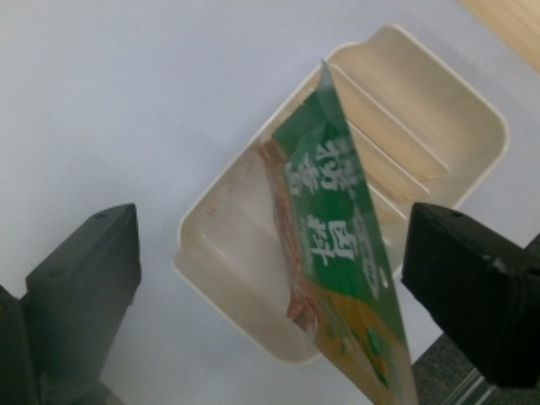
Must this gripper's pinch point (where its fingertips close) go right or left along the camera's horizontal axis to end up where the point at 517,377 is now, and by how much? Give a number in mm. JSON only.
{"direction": "right", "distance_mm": 47}

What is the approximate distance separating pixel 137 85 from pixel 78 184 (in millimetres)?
112

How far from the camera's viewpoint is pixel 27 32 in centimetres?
33.6

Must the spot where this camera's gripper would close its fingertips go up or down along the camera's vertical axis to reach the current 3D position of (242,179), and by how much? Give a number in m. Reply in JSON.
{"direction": "up", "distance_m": 0.028}

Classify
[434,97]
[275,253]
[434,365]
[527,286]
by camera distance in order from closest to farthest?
[527,286]
[434,97]
[275,253]
[434,365]

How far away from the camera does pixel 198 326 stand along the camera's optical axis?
1.151 feet

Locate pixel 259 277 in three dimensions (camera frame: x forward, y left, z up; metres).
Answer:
(0.349, 0.011, -0.071)

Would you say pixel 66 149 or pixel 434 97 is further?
pixel 66 149

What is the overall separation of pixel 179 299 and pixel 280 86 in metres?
0.225

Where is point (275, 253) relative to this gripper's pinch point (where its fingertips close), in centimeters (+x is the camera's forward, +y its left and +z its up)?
(23.5, -0.6, -4.2)

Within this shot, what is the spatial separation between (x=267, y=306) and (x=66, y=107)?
0.893ft

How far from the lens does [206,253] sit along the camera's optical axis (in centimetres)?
33.6

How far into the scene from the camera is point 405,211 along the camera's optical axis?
31.8 cm

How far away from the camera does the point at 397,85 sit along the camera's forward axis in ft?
1.026

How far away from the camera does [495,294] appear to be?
0.072 meters

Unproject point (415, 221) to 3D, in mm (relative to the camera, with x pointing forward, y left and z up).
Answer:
(97, -37, -5)

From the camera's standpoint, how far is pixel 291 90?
349 millimetres

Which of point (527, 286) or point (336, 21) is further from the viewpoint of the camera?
point (336, 21)

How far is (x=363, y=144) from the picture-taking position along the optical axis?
13.07 inches

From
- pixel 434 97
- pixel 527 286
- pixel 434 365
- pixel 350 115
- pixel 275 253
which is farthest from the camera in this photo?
pixel 434 365

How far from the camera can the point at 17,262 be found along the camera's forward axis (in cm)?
34.2

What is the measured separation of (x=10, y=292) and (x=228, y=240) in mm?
225

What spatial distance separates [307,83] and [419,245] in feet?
0.756

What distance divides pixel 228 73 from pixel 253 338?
23.7cm

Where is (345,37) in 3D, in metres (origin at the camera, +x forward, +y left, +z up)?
(0.349, -0.070, 0.154)

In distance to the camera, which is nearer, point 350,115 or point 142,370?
point 350,115

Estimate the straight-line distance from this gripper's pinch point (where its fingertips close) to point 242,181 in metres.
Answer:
0.234
